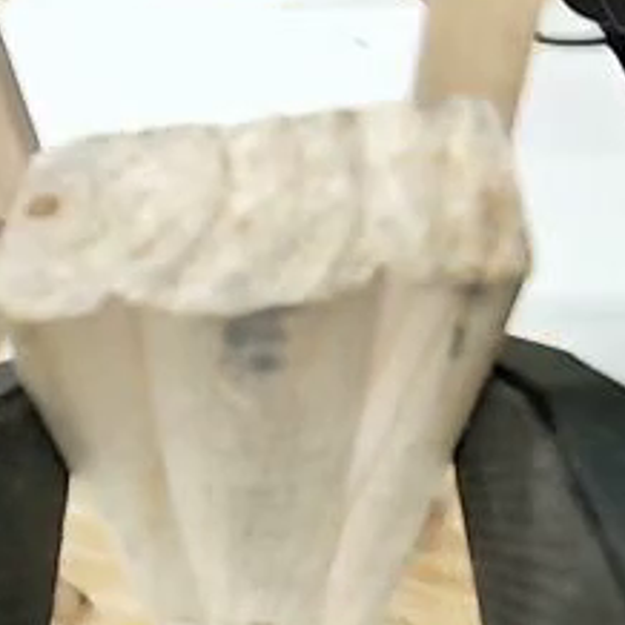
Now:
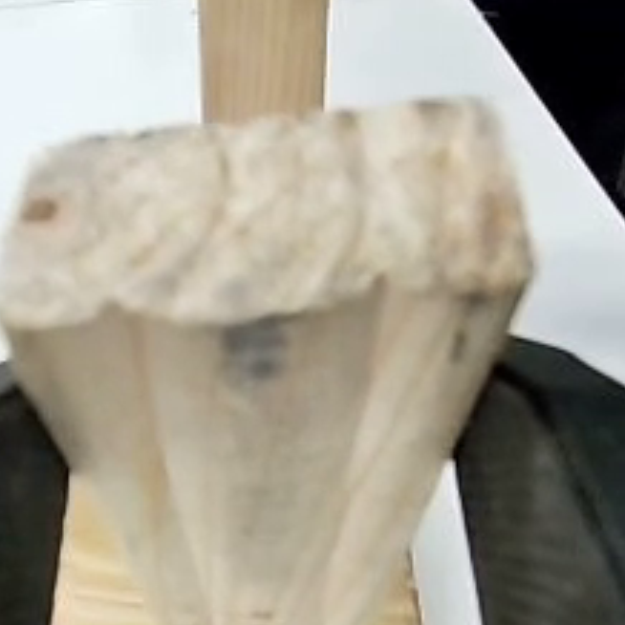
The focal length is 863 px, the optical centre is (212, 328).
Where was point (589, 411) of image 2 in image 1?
on the gripper
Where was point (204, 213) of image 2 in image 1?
moved
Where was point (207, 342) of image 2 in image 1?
moved
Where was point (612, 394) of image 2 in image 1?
on the gripper
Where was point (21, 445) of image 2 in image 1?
on the gripper
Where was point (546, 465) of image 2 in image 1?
on the gripper
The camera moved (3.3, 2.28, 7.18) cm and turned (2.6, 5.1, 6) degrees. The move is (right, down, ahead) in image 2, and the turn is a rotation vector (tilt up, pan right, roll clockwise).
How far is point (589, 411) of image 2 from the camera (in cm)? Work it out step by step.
Same point in image 1: it moves with the camera, so can't triangulate
Depth by eye ≈ 7.4 cm
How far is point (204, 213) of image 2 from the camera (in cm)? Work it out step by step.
Same point in image 1: it moved, so can't triangulate
Depth by eye ≈ 7.4 cm
